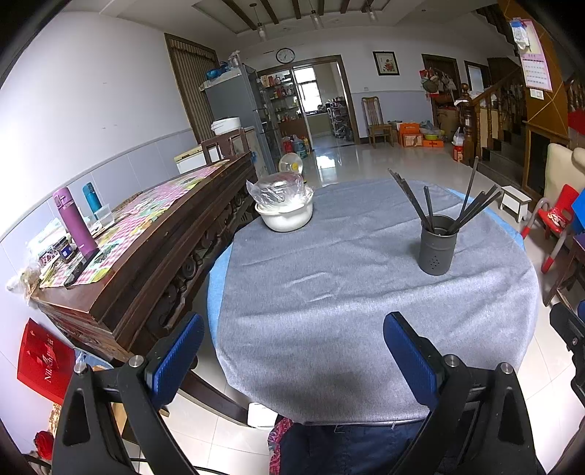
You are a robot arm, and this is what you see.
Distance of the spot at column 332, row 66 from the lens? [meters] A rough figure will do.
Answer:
Maybe 3.30m.
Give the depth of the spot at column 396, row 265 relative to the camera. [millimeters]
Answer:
Close to 441mm.
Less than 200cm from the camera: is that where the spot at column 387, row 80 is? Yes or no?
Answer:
No.
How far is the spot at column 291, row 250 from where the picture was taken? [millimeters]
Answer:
The depth is 577mm.
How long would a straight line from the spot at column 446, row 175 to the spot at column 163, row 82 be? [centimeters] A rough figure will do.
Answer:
That's roughly 332cm.
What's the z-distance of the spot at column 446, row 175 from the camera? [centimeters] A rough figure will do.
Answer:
Estimated at 210cm.
